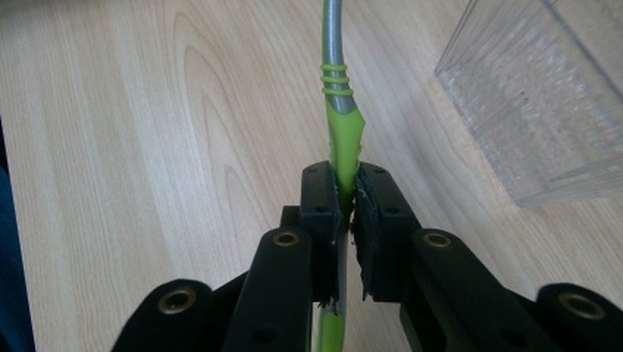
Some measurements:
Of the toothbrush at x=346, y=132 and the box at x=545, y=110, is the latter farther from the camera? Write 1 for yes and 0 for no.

1

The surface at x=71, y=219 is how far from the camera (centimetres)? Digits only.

18.3

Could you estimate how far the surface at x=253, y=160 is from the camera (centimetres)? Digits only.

18.9

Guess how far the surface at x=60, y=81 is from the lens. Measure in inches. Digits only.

8.1

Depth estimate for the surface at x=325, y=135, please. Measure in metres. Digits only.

0.191

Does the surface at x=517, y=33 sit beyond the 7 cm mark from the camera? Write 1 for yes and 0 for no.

1

